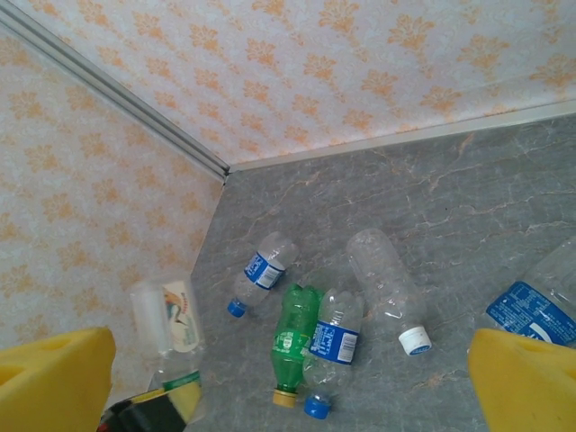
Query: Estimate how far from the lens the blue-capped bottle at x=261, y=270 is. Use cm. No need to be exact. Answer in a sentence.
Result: The camera sees the blue-capped bottle at x=261, y=270 at a depth of 57 centimeters.
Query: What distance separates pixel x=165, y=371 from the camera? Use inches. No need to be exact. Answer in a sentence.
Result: From the viewpoint of this photo, pixel x=165, y=371 is 14 inches away.
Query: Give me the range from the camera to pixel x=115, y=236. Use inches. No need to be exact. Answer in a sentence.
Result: Looking through the camera, pixel x=115, y=236 is about 29 inches away.
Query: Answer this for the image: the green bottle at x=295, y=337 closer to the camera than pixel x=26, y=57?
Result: Yes
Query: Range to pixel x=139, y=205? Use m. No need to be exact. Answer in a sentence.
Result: Seen from the camera, pixel x=139, y=205 lies at a depth of 0.77 meters.
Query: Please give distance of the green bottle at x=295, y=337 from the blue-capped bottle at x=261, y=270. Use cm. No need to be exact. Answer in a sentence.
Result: From the green bottle at x=295, y=337 to the blue-capped bottle at x=261, y=270 it is 14 centimeters.
